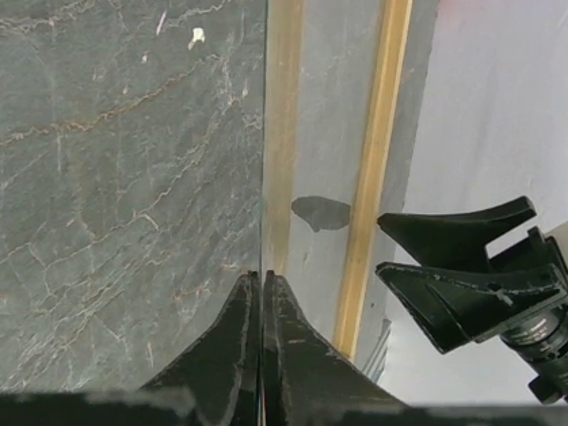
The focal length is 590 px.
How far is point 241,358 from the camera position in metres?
0.09

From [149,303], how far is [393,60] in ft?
0.98

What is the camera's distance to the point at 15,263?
0.14 meters

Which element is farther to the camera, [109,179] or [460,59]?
[460,59]

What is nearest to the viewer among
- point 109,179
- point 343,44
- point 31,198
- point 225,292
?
point 31,198

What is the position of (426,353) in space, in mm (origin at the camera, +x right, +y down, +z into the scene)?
(194, 192, 807)

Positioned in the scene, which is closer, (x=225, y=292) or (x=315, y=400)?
(x=315, y=400)

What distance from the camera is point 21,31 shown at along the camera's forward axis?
0.428 feet

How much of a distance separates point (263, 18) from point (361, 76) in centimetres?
17.0

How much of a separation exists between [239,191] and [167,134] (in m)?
0.07

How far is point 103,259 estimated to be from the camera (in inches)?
6.98

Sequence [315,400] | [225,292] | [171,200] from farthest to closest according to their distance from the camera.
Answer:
[225,292] → [171,200] → [315,400]

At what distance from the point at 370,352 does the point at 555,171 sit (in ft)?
0.99

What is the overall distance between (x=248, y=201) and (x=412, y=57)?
1.160 feet

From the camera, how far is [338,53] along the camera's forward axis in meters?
0.35

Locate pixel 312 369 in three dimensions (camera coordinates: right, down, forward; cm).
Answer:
(0.4, 2.3, 8.7)

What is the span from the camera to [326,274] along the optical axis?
427 mm

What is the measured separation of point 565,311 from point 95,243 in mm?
401

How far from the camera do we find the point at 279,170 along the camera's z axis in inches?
11.78

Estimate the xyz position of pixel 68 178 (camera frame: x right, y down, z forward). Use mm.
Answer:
(-58, -9, 155)

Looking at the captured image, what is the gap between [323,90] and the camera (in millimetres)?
335

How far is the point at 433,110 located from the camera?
0.71 metres
